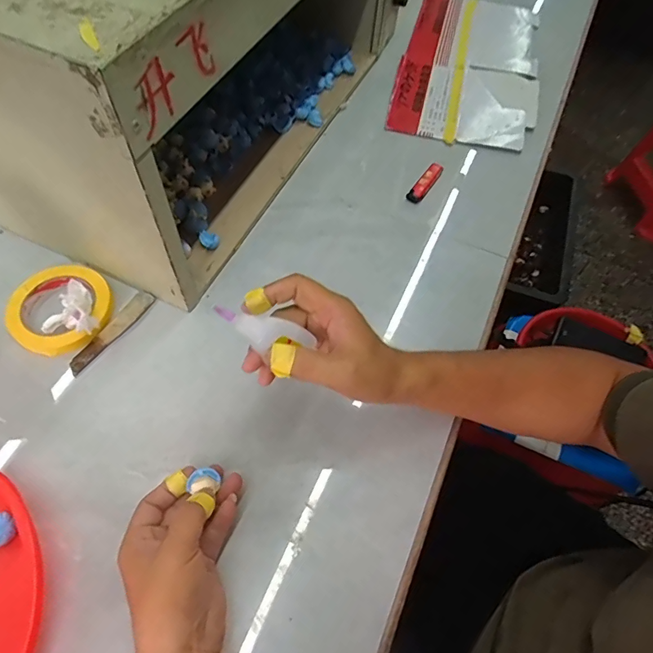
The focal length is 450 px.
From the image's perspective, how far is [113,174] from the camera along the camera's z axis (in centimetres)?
36.1

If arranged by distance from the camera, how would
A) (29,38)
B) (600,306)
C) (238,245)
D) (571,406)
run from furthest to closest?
(600,306), (238,245), (571,406), (29,38)

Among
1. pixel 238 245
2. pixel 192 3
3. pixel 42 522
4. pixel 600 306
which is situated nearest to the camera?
pixel 192 3

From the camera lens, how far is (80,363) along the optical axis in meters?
0.475

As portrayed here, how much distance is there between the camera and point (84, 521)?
398 millimetres

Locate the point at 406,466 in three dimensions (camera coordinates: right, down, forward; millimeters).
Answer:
(77, 137, 440)

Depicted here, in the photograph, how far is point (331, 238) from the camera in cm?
57.5

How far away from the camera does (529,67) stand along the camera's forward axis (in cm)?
77.2

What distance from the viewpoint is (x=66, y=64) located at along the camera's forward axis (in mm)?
287

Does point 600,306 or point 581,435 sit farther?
point 600,306

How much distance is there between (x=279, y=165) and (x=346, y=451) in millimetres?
399

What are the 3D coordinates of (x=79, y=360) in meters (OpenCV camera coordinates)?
(-0.265, 0.037, 0.475)

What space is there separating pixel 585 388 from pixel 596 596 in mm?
192

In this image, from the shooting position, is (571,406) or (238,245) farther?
(238,245)

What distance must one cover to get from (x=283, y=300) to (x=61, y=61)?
0.701ft

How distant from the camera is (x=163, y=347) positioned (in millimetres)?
490

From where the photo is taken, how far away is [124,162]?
34.2cm

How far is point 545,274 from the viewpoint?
105.2 centimetres

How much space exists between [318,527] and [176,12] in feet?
1.399

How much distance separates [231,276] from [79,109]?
251mm

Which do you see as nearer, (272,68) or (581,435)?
(581,435)

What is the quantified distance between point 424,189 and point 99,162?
0.409 meters

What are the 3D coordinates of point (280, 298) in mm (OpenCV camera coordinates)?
(-37, -22, 359)
